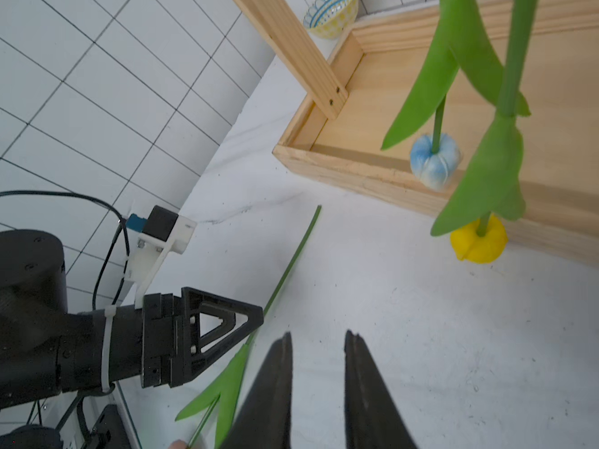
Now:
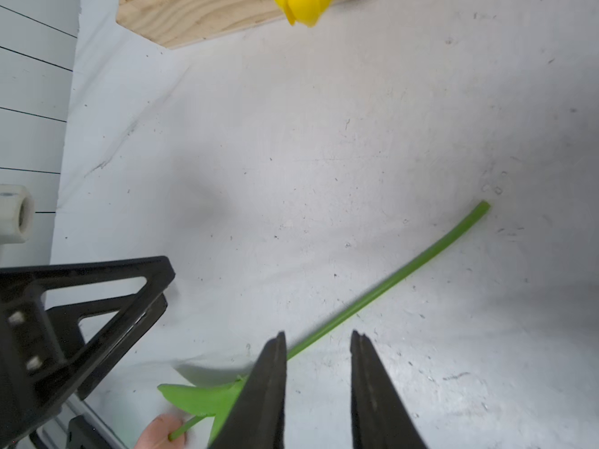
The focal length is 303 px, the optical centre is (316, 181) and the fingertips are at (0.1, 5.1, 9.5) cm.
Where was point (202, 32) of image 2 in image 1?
[320, 179]
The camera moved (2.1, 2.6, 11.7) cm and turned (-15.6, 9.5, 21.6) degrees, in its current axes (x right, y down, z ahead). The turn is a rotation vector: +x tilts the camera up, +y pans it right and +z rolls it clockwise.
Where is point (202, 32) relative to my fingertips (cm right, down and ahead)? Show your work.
In image 1: (320, 179)
Lens distortion: small, but non-square pixels can throw off triangulation
Estimated depth ~ 27.2 cm
Right of the camera ~ -10.2 cm
Down from the camera ~ -12.4 cm
Offset = (right, down, depth) - fingertips = (-10.2, -12.4, 27.2) - (0.1, 5.1, 9.5) = (-10.3, -17.5, 17.7) cm
Would the fingertips close on that exact spot? no
